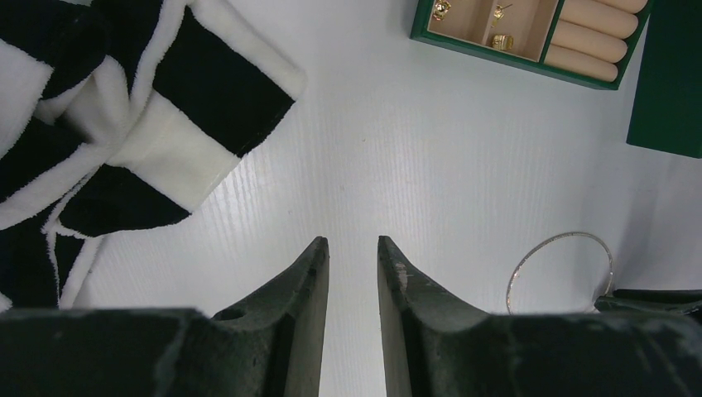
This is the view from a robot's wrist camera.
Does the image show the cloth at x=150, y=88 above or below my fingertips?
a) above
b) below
a
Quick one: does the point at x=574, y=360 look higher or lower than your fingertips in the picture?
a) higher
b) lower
b
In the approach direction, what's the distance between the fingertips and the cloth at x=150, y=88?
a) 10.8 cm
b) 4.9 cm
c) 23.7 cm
a
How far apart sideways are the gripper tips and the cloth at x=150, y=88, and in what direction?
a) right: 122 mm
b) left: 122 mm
b
